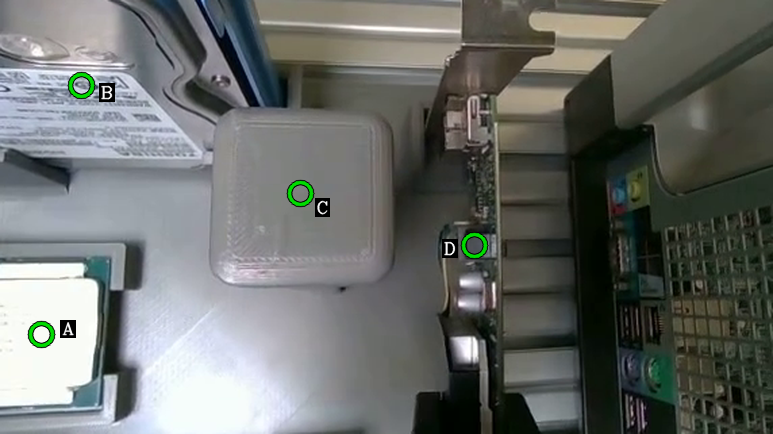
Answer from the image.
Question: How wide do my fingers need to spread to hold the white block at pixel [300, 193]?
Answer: approx. 0.028 m

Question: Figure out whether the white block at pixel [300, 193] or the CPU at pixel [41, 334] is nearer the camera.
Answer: the white block

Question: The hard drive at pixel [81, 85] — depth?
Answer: approx. 0.127 m

